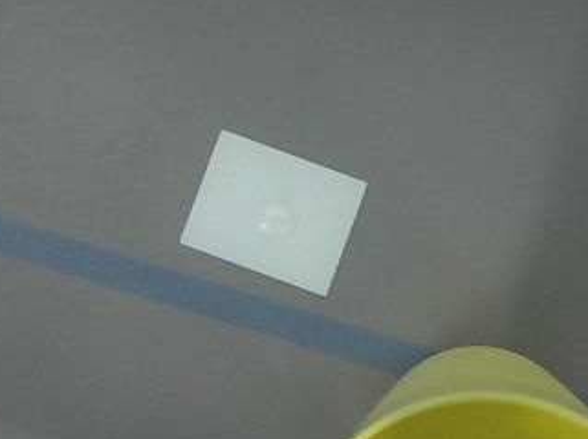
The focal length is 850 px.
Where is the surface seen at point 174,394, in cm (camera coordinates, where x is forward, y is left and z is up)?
(25.2, 3.3, -4.9)

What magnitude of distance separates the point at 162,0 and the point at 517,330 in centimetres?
13.9

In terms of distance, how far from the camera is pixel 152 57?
0.811ft

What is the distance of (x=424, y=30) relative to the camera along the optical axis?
0.787 ft

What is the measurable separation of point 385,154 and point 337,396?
70 millimetres

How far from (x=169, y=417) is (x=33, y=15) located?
12.1 cm

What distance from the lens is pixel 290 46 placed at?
24.4 cm

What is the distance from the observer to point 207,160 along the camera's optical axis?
247mm

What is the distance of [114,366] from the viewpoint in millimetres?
253

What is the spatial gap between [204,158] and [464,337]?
90 millimetres

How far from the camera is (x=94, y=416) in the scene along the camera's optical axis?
25.4 cm

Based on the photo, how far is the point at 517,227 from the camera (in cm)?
24.0

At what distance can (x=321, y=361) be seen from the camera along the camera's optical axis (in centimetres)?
24.8

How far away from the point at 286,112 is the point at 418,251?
5.5 cm

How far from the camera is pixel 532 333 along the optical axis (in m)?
0.24

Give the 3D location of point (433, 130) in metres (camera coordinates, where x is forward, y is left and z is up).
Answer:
(0.241, -0.040, 0.025)

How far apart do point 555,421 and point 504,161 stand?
7.2 cm

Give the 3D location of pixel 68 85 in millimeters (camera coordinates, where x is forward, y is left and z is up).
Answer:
(250, 64, 39)
